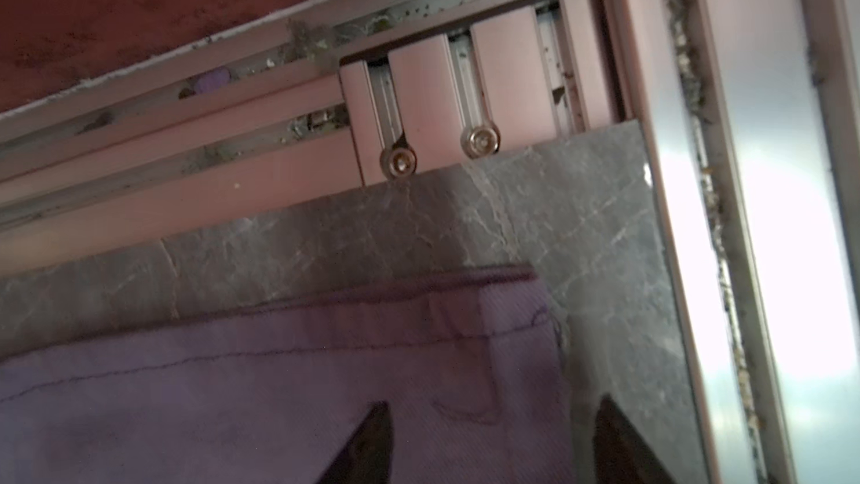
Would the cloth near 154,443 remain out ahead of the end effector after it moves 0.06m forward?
Nope.

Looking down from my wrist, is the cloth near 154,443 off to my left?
Yep.

